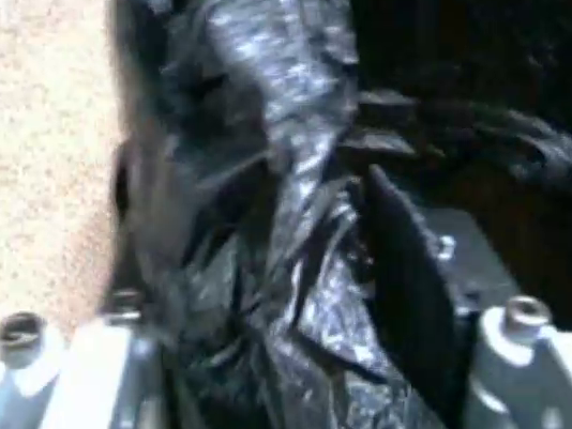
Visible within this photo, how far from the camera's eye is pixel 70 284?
298 millimetres

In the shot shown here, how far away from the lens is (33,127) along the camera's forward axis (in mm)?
320

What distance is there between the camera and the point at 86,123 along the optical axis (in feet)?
1.095

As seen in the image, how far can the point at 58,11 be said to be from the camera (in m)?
0.349

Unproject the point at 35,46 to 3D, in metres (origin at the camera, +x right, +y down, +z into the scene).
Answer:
(-0.167, -0.084, 0.335)

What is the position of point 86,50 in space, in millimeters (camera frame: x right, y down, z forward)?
(-138, -85, 348)

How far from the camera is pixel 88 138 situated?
33.1 cm

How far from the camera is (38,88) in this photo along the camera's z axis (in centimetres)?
32.8

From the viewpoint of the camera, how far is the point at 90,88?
1.121 ft

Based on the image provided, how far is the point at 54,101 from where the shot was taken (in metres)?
0.330

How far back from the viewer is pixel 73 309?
300mm
